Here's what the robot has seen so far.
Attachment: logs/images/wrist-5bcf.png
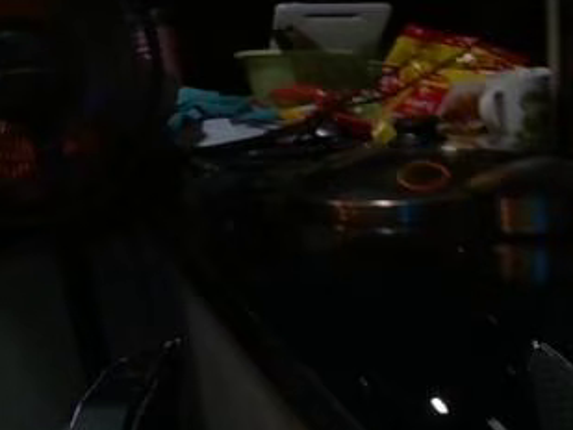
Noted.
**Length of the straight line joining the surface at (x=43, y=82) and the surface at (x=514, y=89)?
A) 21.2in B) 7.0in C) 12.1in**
A

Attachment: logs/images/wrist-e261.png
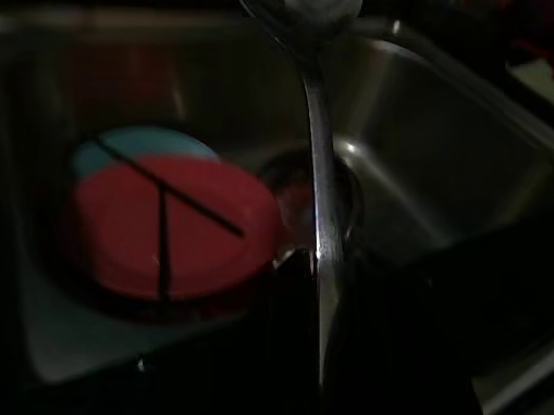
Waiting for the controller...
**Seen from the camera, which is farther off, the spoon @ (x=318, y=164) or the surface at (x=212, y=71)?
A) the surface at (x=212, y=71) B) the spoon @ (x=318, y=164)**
A

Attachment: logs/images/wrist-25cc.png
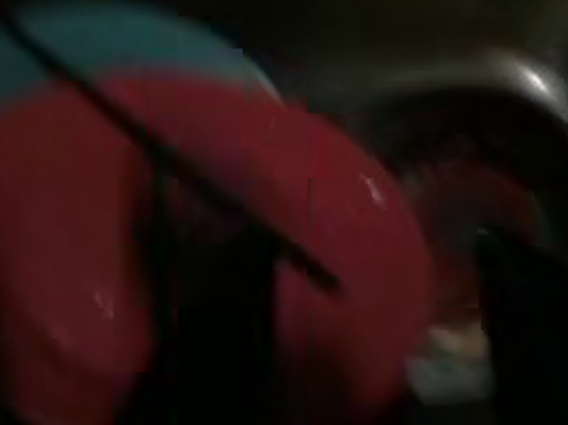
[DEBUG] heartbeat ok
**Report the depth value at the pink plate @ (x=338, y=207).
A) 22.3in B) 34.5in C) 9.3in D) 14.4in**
D

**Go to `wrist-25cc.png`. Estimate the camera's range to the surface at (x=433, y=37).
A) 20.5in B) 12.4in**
A

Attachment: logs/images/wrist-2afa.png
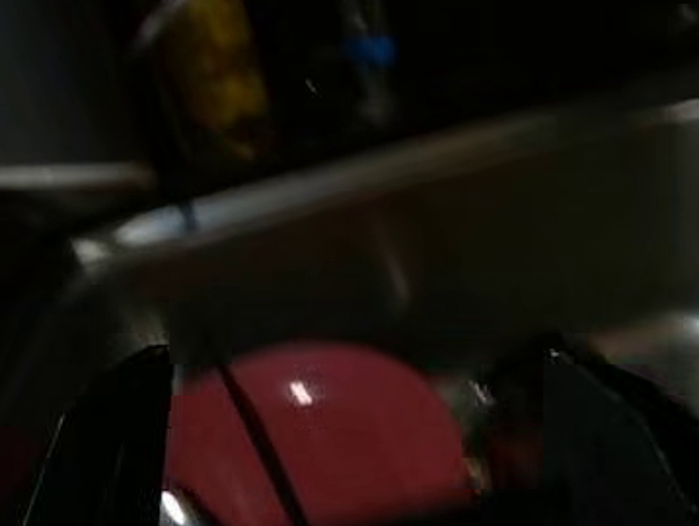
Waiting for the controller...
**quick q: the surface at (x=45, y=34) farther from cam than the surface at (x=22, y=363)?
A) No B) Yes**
B

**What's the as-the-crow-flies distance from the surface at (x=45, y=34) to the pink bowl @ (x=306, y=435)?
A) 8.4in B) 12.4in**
B

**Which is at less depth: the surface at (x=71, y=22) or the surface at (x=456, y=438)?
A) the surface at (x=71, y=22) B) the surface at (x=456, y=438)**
B

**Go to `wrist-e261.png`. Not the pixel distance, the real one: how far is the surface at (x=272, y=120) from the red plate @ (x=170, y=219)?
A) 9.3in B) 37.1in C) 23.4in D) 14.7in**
A

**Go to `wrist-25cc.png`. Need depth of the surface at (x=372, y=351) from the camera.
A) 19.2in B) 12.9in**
B

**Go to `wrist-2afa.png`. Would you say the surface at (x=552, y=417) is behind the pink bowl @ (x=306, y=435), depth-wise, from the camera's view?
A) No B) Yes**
A

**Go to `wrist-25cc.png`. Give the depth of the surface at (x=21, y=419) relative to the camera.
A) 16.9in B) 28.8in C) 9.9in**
C

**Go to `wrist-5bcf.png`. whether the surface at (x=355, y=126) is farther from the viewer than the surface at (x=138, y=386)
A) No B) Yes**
B

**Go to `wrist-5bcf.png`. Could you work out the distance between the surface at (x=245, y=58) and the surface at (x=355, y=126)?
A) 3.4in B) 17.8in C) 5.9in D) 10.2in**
D

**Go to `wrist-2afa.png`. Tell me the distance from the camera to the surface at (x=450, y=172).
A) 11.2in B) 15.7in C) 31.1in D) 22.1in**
D

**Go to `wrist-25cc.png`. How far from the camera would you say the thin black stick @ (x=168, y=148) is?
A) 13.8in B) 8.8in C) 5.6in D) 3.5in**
A

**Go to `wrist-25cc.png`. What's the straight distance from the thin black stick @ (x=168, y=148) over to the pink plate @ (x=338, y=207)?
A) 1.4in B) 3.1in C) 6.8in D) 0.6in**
B

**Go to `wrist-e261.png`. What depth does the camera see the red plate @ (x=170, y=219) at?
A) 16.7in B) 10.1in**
A

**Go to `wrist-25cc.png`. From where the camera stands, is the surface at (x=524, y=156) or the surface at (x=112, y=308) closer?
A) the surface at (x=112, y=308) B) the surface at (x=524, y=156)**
A

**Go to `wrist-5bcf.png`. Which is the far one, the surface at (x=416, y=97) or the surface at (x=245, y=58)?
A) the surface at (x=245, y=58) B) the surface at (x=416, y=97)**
A

